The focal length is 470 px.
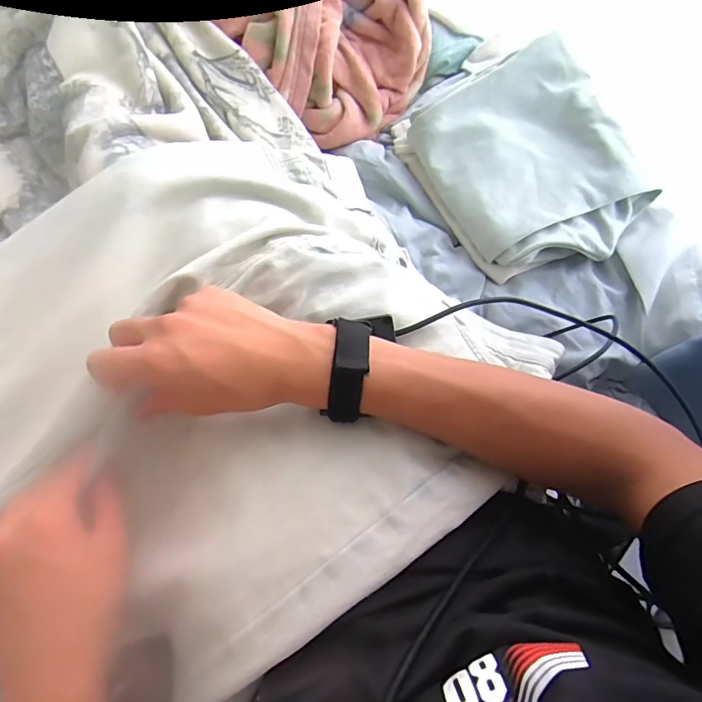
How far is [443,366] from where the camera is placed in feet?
1.012

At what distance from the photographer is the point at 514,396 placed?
0.963ft

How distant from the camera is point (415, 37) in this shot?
615mm

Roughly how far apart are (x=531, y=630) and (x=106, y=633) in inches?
9.65

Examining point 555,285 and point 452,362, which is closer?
point 452,362

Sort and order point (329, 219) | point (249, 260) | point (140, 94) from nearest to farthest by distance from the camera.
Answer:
point (249, 260) < point (329, 219) < point (140, 94)

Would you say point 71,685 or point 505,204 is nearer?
point 71,685

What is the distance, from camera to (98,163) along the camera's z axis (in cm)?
46.8

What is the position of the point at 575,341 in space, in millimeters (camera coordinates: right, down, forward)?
(259, -11, 537)

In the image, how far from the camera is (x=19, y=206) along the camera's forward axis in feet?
1.788

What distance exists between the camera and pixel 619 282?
0.552 meters

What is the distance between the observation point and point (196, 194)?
41.9 centimetres

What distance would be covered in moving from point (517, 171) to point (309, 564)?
0.499 metres

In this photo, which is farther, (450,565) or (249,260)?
(249,260)

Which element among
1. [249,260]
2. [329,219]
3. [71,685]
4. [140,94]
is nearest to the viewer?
[71,685]

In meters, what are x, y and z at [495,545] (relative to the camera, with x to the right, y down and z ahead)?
(0.094, 0.127, 0.305)

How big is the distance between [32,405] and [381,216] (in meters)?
0.422

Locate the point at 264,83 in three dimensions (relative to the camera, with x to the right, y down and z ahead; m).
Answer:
(-0.105, -0.326, 0.566)

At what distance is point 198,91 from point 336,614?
571 millimetres

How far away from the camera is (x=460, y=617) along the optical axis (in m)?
0.255

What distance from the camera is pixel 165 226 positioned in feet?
1.345

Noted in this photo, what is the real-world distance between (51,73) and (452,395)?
1.926 ft

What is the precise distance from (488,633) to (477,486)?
0.318ft
